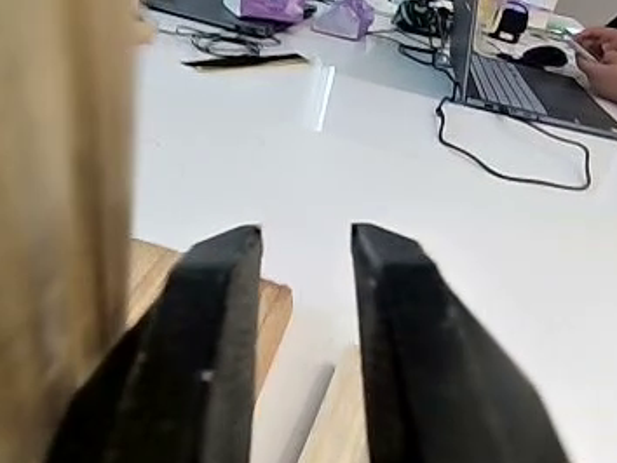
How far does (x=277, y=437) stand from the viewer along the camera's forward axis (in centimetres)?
24.8

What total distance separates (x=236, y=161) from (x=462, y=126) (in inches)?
13.32

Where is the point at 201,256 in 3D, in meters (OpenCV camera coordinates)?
(-0.017, 0.004, 0.084)

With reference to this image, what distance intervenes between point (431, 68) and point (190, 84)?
1.501 ft

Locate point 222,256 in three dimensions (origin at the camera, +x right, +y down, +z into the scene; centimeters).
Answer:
(-1.3, 0.4, 8.3)

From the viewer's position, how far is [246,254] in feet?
0.289

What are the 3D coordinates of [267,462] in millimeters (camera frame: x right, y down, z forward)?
(-18, 101, 237)

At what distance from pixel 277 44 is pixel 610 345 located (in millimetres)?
668

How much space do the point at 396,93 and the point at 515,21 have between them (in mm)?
662

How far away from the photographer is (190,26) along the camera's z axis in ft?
2.729

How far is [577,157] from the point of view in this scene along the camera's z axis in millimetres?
649

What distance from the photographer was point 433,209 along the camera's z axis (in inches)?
18.45

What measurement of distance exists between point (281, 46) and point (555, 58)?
61.3 centimetres

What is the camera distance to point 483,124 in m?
0.697

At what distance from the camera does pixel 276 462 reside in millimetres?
238

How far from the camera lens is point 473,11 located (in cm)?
69.9

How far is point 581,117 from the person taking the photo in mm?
774
